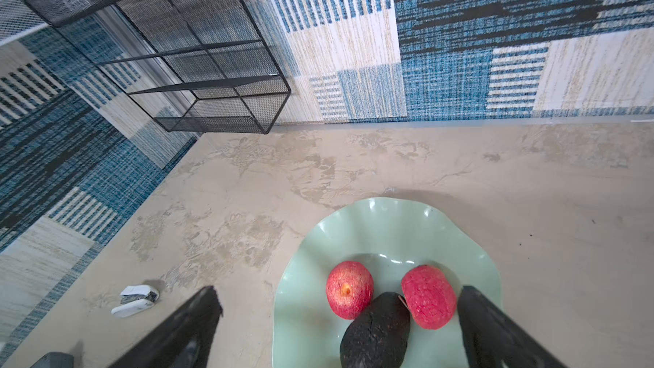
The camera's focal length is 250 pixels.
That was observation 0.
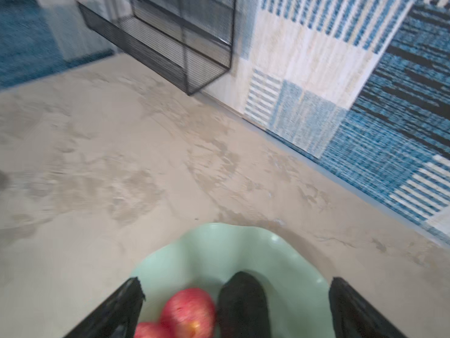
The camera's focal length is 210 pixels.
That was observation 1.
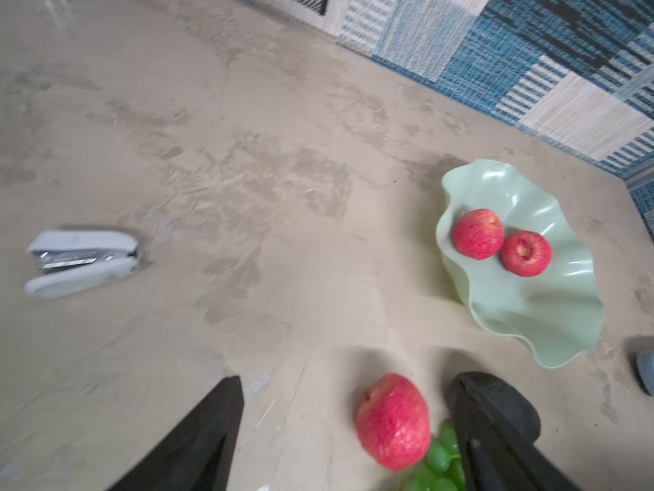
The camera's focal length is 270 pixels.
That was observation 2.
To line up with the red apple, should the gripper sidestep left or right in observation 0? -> right
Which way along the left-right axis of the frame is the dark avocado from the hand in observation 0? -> right
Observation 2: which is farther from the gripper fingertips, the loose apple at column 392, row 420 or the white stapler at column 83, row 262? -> white stapler
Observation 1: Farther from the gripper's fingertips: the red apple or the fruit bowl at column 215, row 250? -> fruit bowl
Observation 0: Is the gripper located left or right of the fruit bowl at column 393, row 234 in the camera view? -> left
